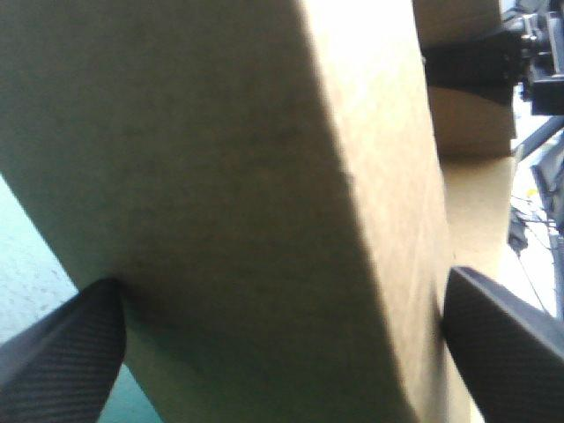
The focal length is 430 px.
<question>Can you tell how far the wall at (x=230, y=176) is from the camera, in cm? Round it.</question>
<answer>8 centimeters.</answer>
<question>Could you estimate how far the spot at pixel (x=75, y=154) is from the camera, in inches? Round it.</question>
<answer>The depth is 4 inches.</answer>
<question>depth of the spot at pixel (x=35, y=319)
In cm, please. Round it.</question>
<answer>The spot at pixel (x=35, y=319) sits about 35 centimeters away.</answer>
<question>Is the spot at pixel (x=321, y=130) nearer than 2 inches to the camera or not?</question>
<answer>no</answer>
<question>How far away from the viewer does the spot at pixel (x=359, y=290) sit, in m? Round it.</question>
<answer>It's roughly 0.08 meters from the lens.</answer>
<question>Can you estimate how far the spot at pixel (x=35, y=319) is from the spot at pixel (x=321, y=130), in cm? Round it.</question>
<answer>36 centimeters</answer>
